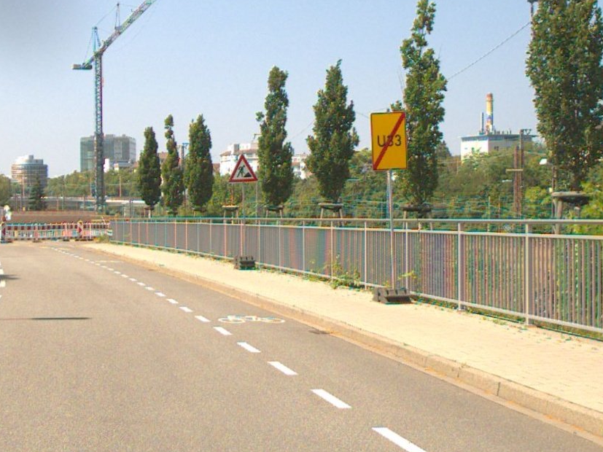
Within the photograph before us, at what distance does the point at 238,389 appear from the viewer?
10.6 meters

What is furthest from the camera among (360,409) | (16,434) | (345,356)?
(345,356)

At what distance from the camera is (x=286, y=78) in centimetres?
3808

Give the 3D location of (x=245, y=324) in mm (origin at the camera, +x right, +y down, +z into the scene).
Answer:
(-814, 1344, 16953)

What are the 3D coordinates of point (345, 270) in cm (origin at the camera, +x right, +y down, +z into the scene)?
(90, 87, 2411)

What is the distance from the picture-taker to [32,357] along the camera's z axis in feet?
41.4

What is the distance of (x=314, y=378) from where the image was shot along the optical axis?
36.9 ft

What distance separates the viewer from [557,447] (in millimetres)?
8061

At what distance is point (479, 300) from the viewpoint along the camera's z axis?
17.1 m

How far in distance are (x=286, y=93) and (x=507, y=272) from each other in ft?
74.9

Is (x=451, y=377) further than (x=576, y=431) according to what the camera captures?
Yes

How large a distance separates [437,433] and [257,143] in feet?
97.5

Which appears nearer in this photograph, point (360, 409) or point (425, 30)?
point (360, 409)

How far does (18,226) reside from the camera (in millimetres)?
71935

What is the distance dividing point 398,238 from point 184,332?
6122 millimetres

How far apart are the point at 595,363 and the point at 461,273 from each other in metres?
6.61

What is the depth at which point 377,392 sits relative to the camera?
10.5 metres

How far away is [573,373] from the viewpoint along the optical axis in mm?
10706

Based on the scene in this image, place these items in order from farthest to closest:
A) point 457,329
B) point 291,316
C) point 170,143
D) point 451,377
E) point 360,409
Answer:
point 170,143, point 291,316, point 457,329, point 451,377, point 360,409

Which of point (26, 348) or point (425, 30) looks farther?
point (425, 30)

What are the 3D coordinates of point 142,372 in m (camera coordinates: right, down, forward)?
(-1.58, 1.39, 11.64)

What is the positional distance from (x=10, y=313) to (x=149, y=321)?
255 cm

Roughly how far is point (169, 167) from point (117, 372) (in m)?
47.2
